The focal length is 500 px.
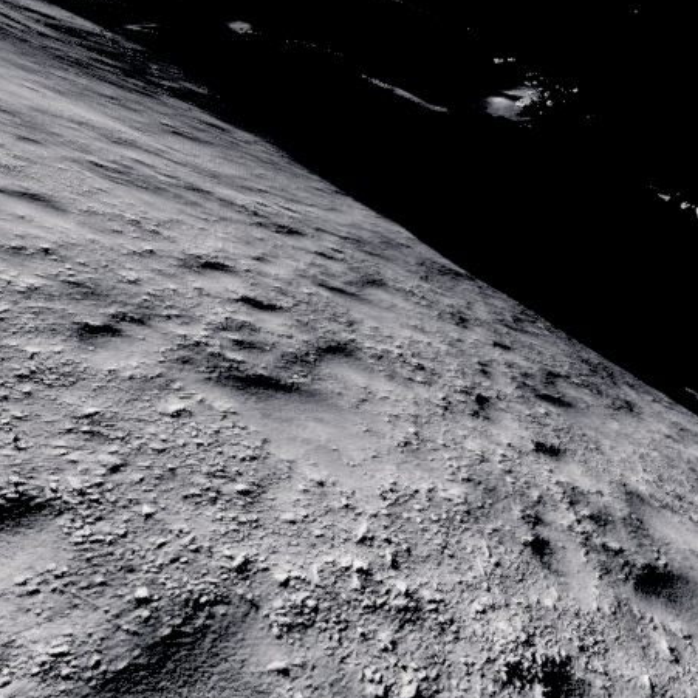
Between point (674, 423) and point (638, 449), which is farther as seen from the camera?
point (674, 423)

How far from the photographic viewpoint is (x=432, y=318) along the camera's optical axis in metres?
9.71

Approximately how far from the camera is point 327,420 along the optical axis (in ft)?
14.9

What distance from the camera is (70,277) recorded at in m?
4.72

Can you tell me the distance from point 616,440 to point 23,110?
39.9 ft

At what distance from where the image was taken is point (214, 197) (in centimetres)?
1022

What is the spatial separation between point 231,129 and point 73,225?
1282 centimetres

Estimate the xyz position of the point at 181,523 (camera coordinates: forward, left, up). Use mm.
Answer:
(2855, 924, -967)

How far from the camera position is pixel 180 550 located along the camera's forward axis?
2.70m

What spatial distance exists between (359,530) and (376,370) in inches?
112

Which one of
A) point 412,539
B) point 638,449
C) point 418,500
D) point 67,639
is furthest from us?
point 638,449

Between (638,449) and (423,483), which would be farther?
(638,449)

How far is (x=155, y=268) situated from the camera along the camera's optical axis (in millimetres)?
5798

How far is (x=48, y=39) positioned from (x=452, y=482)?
1939cm

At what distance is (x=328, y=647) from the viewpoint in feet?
8.46

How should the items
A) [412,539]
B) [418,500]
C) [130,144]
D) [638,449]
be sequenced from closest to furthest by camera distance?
[412,539]
[418,500]
[638,449]
[130,144]

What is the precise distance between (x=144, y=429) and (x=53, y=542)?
3.37 feet

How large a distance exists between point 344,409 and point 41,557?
114 inches

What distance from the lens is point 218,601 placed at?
2541 mm

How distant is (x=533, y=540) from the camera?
14.1 feet

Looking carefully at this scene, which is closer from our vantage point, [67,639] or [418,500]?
[67,639]

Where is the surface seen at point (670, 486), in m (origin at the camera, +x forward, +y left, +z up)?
(7.23, -4.76, -2.02)

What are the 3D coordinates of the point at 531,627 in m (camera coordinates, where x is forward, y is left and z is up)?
(3.35, -1.23, -1.85)
